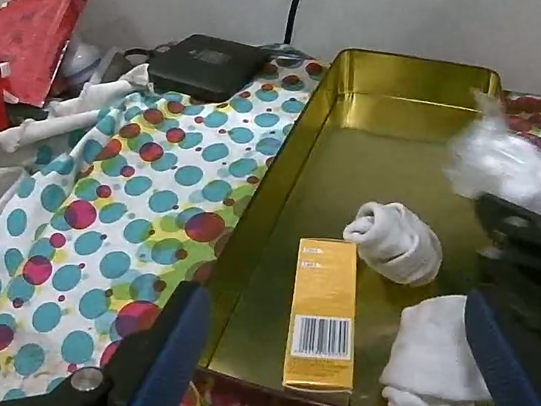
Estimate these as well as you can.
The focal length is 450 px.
the yellow box or the long gold tin tray in front = The yellow box.
point-to-point distance the yellow box at x=321, y=311–the folded white cloth at x=434, y=356 = 2 in.
nearer the camera, the rolled white sock or the folded white cloth = The folded white cloth.
the yellow box_width = 1 in.
the bag z distance from camera = 8 in.
